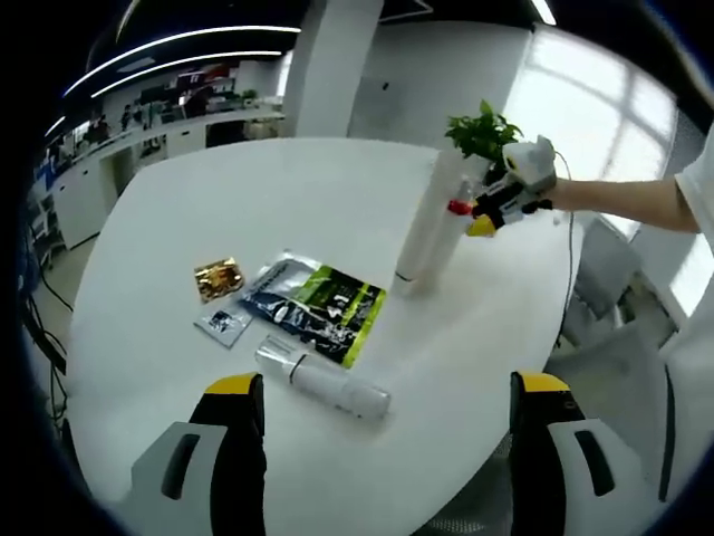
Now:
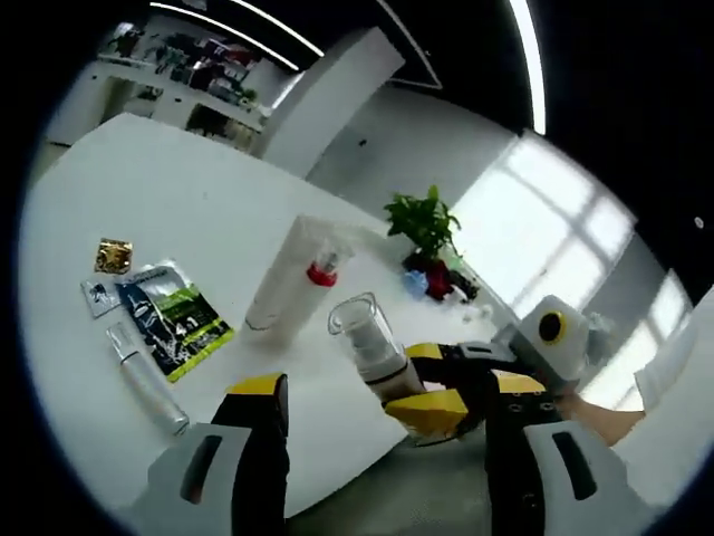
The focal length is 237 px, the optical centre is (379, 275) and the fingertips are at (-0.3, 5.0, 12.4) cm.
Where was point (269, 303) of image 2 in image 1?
[423, 247]
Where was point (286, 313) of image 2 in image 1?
[435, 252]
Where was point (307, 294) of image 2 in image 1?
[453, 226]
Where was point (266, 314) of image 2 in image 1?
[420, 259]
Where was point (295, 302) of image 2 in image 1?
[441, 238]
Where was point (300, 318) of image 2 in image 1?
[448, 253]
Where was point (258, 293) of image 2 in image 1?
[408, 241]
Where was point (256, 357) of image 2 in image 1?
[414, 307]
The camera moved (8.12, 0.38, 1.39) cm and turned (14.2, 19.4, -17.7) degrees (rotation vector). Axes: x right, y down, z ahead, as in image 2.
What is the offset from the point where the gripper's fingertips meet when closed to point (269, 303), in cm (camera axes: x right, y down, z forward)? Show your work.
Same point in image 1: (423, 247)
Lens distortion: too large to triangulate
Estimated depth ≈ 24.2 cm
Right of the camera ≈ -12.3 cm
Down from the camera ≈ 3.1 cm
Offset = (right, down, depth) - fingertips = (-12.3, 3.1, 24.2) - (-0.3, 5.0, 12.4) = (-12.0, -1.9, 11.8) cm
If I closed now, would that point be between the fingertips? no
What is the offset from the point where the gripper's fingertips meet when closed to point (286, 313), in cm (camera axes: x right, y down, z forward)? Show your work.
Same point in image 1: (435, 252)
Lens distortion: too large to triangulate
Estimated depth ≈ 28.1 cm
Right of the camera ≈ -11.9 cm
Down from the camera ≈ 4.8 cm
Offset = (right, down, depth) - fingertips = (-11.9, 4.8, 28.1) - (-0.3, 5.0, 12.4) = (-11.6, -0.2, 15.7) cm
If I closed now, would that point be between the fingertips? no
